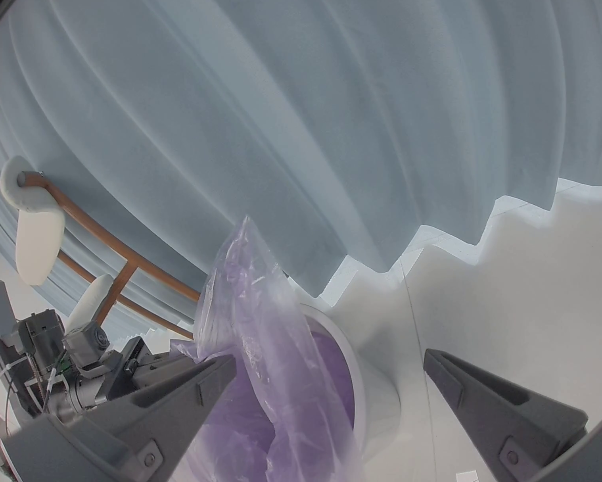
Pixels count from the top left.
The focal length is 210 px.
Please tell me the depth of pixel (278, 235) as seen from the camera. Give it in centimeters. Number only.

39.8

Quick check: how far is pixel (462, 281) from pixel (386, 267) in centimeters? Number only.

15.7

pixel (386, 267) or pixel (463, 219) nearer to camera

pixel (463, 219)

Looking at this photo, what's the depth of pixel (462, 281) in centimeters? Number only.

30.9

Would you say pixel (476, 280) sits under 62 cm away from the camera?

yes

What is the distance between pixel (367, 241) and pixel (278, 235), measured point to point in centimeters? Number only.

17.2

If you measured straight from pixel (463, 219) to pixel (472, 226) with a ruler, what would you get in centimeters? Number only.

2.3

Let me know the depth of pixel (367, 241). Give it in centimeters. Number only.

37.3

